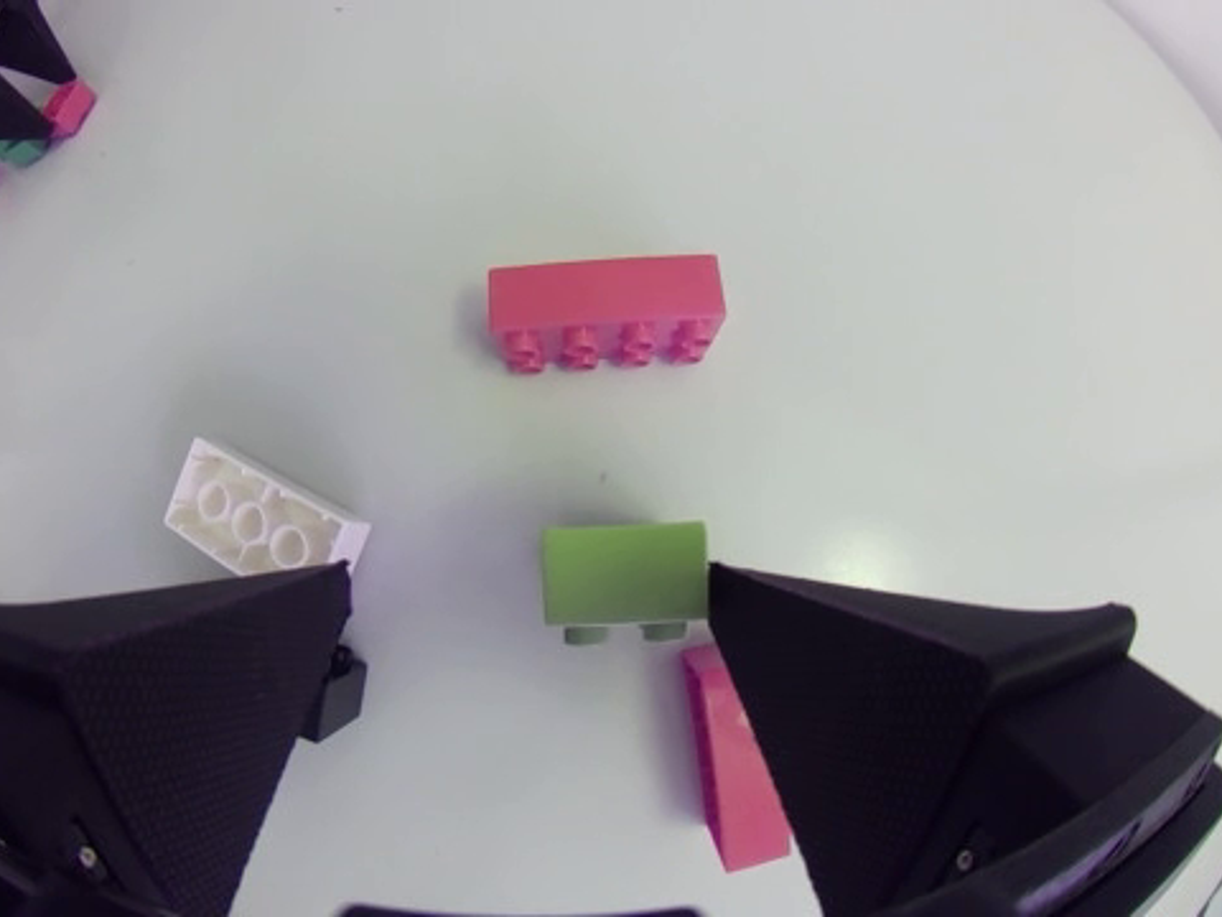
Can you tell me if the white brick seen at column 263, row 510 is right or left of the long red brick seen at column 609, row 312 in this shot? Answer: left
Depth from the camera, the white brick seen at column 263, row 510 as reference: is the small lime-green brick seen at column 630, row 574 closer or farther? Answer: closer
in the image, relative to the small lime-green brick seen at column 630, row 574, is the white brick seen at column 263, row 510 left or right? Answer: left
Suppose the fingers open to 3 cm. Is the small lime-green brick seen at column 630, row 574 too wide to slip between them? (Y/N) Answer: N
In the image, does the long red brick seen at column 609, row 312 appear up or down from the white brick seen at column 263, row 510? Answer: up
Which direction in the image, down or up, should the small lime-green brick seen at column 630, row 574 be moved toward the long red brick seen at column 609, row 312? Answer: up
